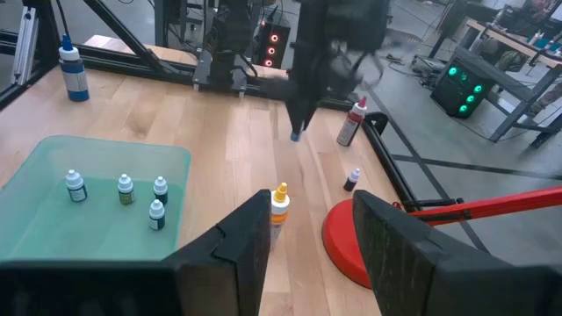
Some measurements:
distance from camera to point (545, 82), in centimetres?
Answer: 293.8 cm.
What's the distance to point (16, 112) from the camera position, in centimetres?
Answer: 48.1 cm.
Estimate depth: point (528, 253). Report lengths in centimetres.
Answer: 188.2 cm.
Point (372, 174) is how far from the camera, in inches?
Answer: 23.5 in.
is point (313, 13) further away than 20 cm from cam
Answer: Yes.
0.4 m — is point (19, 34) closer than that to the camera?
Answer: No.
